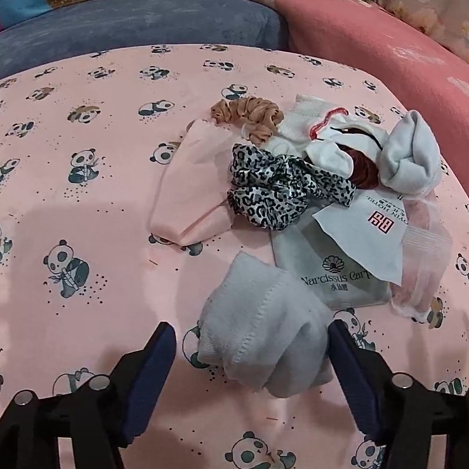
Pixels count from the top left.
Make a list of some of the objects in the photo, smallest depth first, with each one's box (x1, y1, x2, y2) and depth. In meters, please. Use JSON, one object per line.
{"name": "gray rolled sock", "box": [198, 252, 332, 398], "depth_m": 0.101}
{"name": "pink fabric pouch", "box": [150, 120, 242, 246], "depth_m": 0.161}
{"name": "white paper packet", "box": [314, 188, 408, 285], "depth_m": 0.164}
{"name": "gray drawstring pouch", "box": [271, 205, 391, 309], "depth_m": 0.174}
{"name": "white sock", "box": [306, 140, 353, 179], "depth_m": 0.178}
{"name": "brown scrunchie", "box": [338, 145, 379, 190], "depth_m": 0.186}
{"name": "brown scrunchie", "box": [211, 97, 284, 146], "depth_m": 0.202}

